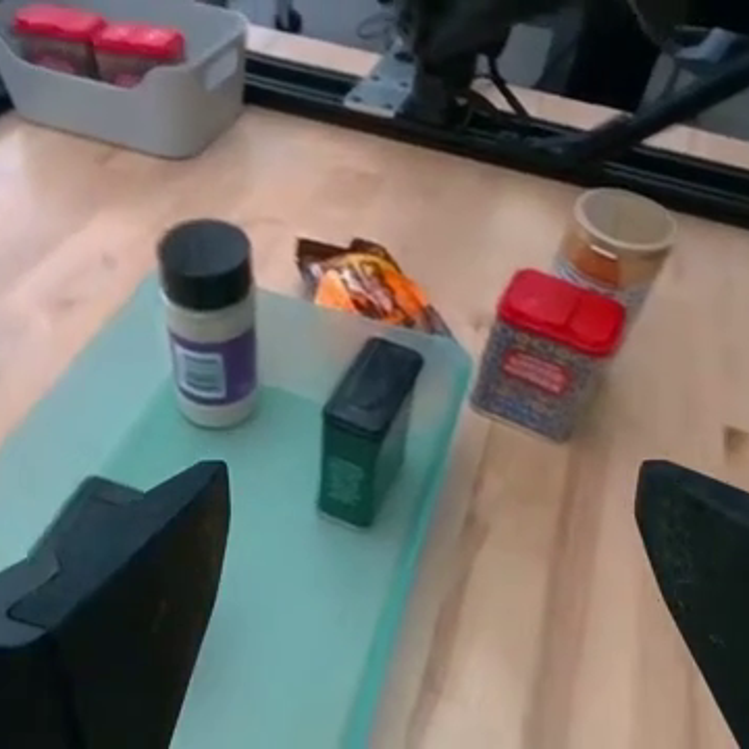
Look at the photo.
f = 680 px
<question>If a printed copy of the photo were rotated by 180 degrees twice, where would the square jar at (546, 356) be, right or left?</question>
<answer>right</answer>
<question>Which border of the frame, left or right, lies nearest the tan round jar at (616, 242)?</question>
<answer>right</answer>
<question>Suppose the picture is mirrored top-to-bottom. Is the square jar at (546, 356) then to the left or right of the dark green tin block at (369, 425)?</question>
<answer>right</answer>
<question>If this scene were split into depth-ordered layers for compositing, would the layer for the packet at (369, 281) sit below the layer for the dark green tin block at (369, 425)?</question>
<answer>yes</answer>
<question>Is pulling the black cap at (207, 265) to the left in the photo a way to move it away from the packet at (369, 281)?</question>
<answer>yes</answer>
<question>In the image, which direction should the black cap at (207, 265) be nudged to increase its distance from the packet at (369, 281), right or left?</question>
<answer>left</answer>
